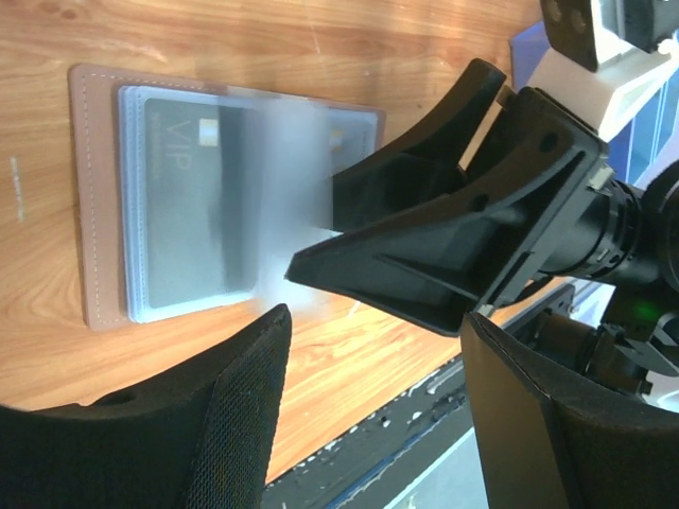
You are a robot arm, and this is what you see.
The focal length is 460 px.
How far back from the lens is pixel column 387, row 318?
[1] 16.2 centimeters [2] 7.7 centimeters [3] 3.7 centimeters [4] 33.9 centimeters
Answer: 4
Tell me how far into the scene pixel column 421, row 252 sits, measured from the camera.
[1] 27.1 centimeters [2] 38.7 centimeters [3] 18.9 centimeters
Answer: 3
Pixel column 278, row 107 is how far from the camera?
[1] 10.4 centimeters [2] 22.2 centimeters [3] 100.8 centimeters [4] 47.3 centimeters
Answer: 2
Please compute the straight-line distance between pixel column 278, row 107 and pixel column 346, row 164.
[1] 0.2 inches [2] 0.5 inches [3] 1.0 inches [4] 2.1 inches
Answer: 4
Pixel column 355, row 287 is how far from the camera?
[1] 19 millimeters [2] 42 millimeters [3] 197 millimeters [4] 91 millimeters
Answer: 3
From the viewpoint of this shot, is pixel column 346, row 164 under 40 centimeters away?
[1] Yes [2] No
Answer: 1
